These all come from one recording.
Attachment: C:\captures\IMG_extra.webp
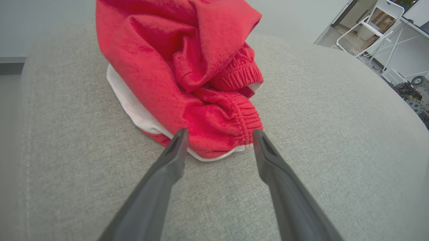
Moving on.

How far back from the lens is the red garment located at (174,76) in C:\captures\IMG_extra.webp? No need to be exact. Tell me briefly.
Depth: 13 centimeters.
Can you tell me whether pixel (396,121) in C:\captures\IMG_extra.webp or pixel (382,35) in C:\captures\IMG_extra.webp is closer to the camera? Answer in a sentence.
It's pixel (396,121) in C:\captures\IMG_extra.webp.
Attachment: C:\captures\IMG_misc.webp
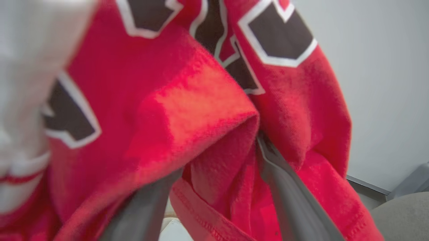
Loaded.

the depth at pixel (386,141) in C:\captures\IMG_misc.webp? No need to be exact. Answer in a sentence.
The camera is 47 centimeters from pixel (386,141) in C:\captures\IMG_misc.webp.
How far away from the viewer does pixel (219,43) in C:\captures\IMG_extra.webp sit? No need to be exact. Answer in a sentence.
It's 11 centimeters away.
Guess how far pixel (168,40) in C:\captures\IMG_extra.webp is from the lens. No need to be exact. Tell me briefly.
Somewhere near 13 centimeters.
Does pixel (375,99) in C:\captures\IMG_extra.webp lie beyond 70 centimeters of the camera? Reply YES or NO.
NO
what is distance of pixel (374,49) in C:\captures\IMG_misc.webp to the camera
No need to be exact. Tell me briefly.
Depth: 39 centimeters.
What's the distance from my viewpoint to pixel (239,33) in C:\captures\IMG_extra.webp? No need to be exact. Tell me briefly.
Depth: 11 centimeters.
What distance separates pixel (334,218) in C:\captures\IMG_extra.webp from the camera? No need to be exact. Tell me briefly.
Depth: 16 centimeters.
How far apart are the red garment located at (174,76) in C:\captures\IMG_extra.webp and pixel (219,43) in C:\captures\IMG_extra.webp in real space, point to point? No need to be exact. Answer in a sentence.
It comes to 4 centimeters.
